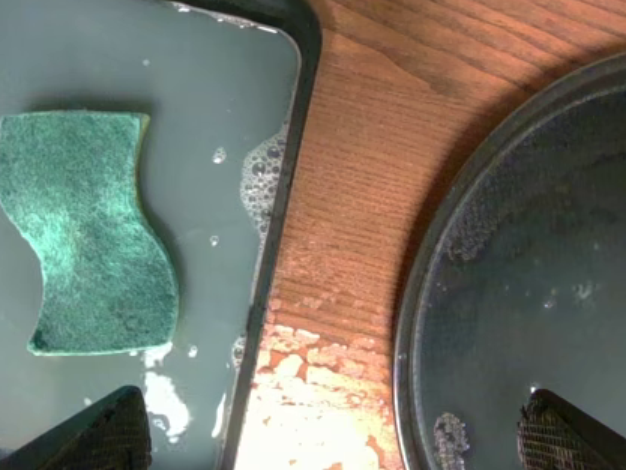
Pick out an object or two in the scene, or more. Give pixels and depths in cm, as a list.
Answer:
- sponge (84, 230): 22.7 cm
- green tray (300, 47): 26.2 cm

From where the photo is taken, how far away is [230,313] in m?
0.263

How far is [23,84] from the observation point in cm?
25.3

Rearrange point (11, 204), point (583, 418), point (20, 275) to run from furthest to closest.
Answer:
point (20, 275) → point (11, 204) → point (583, 418)

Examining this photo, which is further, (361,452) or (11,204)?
(361,452)

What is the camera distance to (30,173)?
0.227m

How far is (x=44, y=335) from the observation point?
0.220 metres

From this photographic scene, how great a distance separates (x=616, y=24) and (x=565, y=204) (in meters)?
0.112

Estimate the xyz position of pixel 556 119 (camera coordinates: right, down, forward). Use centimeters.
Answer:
(13.7, -6.5, 26.9)

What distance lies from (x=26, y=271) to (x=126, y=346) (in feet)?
0.256

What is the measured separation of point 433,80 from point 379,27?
4.2 cm

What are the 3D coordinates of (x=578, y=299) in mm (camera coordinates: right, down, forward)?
(157, 38, 279)

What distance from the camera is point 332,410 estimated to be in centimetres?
27.5

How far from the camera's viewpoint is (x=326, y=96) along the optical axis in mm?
269

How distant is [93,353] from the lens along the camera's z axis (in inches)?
8.76

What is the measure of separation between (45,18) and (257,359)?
0.679 feet

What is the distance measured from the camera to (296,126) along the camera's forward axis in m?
0.263

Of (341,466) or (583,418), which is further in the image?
(341,466)
